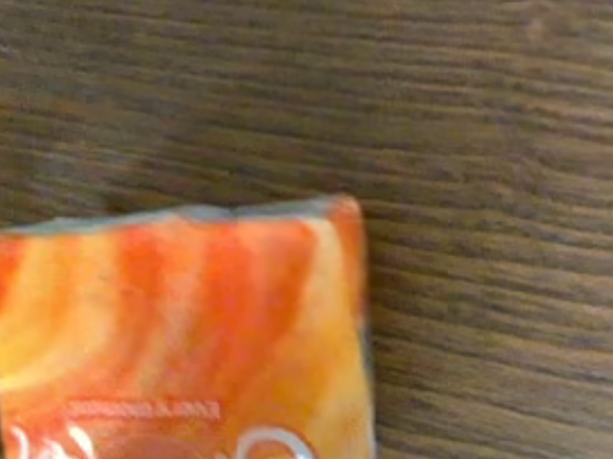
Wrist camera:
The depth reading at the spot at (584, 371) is 4.3 inches.
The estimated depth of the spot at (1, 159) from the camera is 5.2 inches.
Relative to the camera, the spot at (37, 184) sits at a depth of 5.1 inches.
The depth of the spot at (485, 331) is 4.4 inches.
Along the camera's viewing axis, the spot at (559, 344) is 4.3 inches out.
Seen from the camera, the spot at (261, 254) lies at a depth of 3.5 inches.
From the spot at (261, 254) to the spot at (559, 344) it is 1.9 inches.
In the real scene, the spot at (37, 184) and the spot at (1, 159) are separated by 0.4 inches, point to point.
